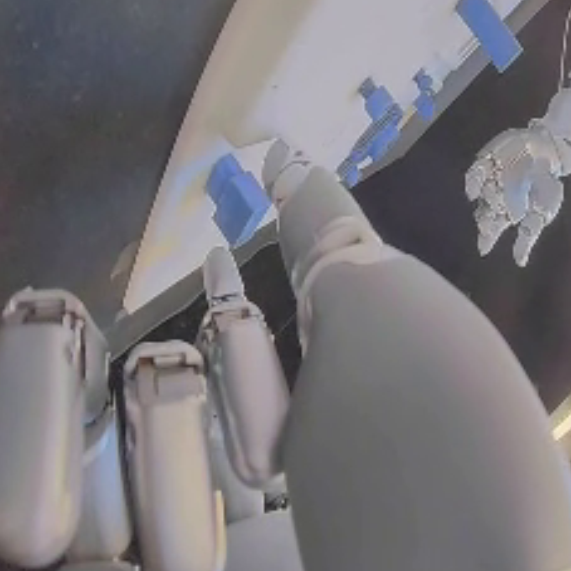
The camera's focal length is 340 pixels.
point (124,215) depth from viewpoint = 12 centimetres
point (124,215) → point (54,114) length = 6 centimetres
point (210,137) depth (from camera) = 12 centimetres
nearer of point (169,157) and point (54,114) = point (54,114)
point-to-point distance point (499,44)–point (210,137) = 14 centimetres
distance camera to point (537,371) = 103 centimetres
